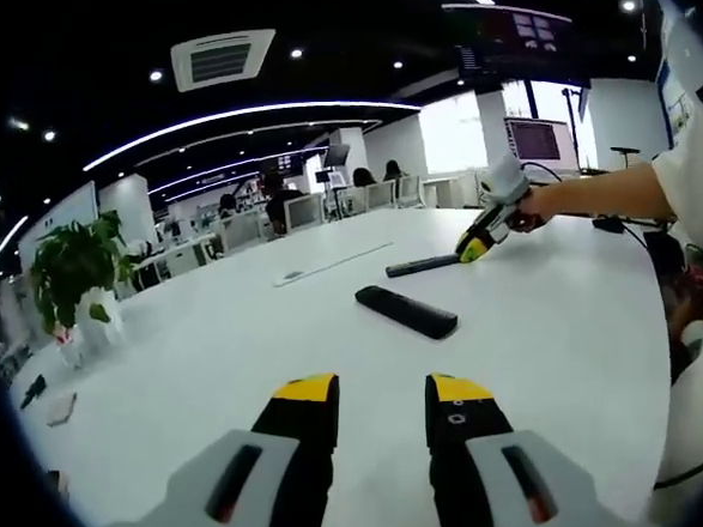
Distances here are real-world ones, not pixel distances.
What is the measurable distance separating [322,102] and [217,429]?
184.23 inches

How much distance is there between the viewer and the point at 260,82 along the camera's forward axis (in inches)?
109.28

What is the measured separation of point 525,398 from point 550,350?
62mm

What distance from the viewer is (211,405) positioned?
19.0 cm

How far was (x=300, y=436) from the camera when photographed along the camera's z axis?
64mm

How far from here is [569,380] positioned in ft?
0.402

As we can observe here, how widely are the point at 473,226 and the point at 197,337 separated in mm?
509

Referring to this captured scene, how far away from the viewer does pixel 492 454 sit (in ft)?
0.149

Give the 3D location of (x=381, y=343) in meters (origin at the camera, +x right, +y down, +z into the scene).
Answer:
(0.030, 0.081, 0.246)

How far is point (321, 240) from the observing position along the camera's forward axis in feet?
2.693

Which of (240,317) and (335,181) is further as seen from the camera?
(335,181)

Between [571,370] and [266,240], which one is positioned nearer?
[571,370]

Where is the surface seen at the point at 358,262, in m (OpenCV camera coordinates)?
(0.015, -0.001, 0.513)

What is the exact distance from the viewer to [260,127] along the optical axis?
450.4cm

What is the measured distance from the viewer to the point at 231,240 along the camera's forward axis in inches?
92.38

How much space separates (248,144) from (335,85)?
3045 millimetres

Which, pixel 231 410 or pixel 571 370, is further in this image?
pixel 231 410

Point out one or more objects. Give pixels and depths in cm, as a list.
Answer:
- remote [406,312]: 26.9 cm
